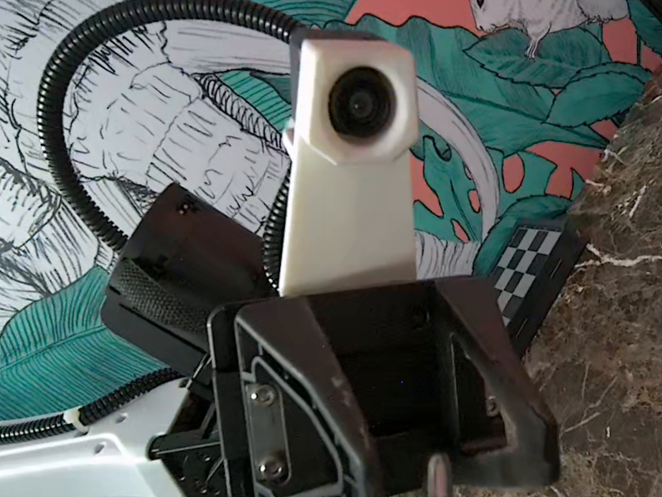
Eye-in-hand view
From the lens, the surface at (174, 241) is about 10.1 in away.
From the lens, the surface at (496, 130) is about 28.8 in away.
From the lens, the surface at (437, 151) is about 28.6 in away.
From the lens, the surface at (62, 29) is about 26.7 in away.
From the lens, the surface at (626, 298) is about 19.7 in away.
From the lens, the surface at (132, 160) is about 27.6 in away.
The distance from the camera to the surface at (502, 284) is 26.4 in.
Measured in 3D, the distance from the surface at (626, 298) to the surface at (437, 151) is 12.3 in.
